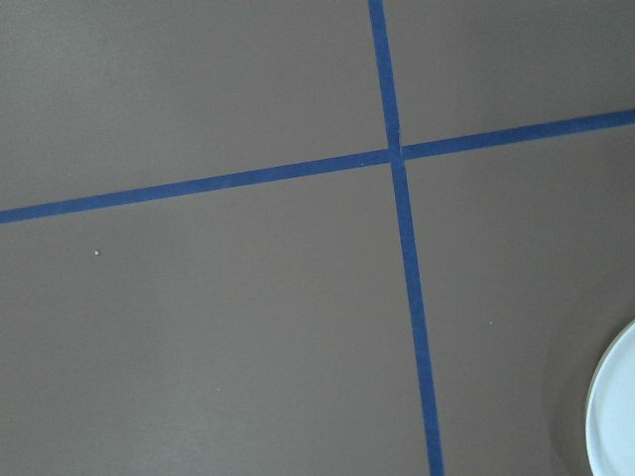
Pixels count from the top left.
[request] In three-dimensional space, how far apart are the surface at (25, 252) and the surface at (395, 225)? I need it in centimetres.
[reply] The Euclidean distance from the surface at (25, 252) to the surface at (395, 225) measures 29 cm.
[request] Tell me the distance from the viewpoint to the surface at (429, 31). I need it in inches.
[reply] The surface at (429, 31) sits 13 in from the camera.
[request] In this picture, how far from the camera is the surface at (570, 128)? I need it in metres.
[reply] From where the picture was taken, the surface at (570, 128) is about 0.31 m away.
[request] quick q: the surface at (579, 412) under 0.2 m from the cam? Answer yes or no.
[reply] no
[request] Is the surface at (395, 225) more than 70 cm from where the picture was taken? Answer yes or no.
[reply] no
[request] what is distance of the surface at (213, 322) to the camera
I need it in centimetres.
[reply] The distance between the lens and the surface at (213, 322) is 35 cm.
